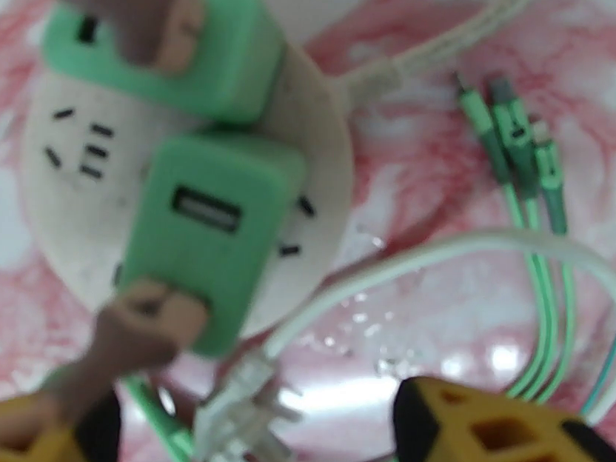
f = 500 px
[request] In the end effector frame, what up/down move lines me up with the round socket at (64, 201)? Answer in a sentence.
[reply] Go 1.1 cm up.
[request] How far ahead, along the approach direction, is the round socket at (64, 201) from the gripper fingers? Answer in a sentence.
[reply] The round socket at (64, 201) is 6.3 cm ahead.
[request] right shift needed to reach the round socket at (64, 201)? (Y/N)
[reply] N.
